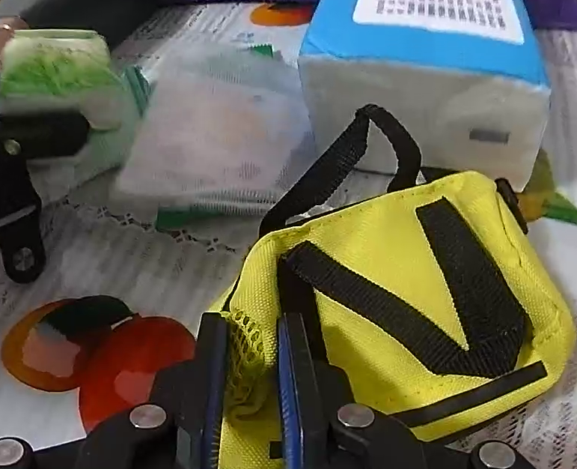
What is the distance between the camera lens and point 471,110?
145mm

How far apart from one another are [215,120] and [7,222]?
104mm

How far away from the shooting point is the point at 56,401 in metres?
0.138

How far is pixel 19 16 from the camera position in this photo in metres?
0.209

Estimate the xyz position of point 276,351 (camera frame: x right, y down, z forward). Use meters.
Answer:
(-0.003, 0.029, 0.113)

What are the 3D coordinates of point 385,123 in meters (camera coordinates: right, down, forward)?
(0.034, -0.038, 0.154)

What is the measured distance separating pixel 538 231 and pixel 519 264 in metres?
0.049

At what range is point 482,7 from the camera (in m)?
0.152

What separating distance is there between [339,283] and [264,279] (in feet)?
0.069

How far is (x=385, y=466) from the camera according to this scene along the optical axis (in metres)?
0.065

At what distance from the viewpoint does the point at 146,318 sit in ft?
0.518

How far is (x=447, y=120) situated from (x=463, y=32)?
3.3 cm

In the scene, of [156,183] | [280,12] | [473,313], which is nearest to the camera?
[473,313]

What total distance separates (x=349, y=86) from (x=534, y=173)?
0.090 meters

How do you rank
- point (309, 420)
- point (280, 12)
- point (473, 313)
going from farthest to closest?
point (280, 12) > point (473, 313) > point (309, 420)

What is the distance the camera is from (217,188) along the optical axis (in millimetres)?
173

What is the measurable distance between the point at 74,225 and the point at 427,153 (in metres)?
0.151

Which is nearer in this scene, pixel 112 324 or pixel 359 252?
pixel 359 252

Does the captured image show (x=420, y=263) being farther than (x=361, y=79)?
No

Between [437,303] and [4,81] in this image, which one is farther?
[4,81]

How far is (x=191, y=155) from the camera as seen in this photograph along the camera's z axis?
0.181 metres

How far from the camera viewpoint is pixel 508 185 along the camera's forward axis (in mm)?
153

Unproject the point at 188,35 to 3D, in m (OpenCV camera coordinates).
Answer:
(-0.065, -0.132, 0.281)
